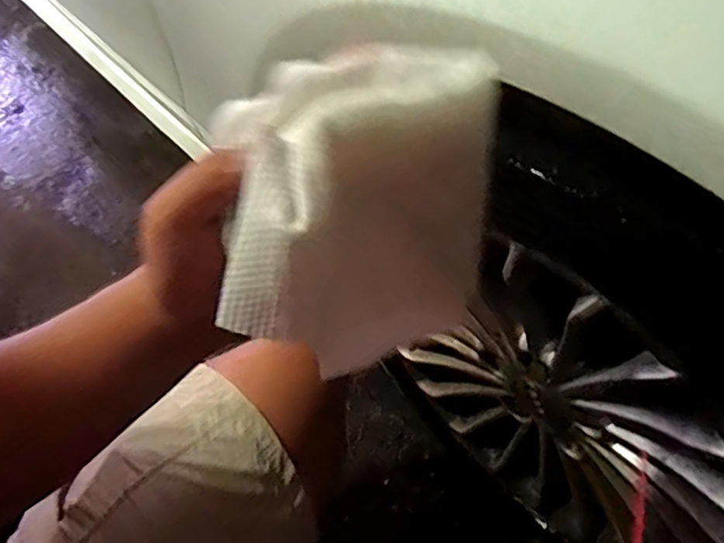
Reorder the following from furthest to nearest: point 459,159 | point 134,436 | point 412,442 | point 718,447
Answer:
point 412,442, point 134,436, point 718,447, point 459,159

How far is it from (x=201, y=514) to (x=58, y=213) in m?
0.895

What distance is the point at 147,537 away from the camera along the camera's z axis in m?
0.514

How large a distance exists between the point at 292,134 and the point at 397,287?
0.098 meters

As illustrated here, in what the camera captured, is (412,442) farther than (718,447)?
Yes

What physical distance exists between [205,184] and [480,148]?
133mm

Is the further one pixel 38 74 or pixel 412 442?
pixel 38 74

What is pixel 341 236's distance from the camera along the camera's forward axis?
310 millimetres

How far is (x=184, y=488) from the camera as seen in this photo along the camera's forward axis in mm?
532

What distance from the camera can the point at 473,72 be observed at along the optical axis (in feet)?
0.902

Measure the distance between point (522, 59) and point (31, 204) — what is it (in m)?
1.207

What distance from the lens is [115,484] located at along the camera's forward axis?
0.517 metres

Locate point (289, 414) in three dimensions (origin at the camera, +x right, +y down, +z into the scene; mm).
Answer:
(-76, 149, 647)

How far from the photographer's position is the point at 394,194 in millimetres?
310

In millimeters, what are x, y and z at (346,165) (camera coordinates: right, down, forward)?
(-7, -51, 299)

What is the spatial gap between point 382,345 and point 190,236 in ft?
0.403

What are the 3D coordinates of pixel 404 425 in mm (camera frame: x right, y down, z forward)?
(65, 232, 936)

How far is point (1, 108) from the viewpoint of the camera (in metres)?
1.390

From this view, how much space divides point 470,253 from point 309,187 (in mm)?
102

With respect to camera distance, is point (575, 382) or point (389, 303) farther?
point (575, 382)

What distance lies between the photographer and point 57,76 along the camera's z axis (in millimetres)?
1451

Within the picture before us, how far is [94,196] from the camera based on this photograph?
124.6cm

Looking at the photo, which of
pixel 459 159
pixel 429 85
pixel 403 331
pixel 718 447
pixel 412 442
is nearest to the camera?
pixel 429 85
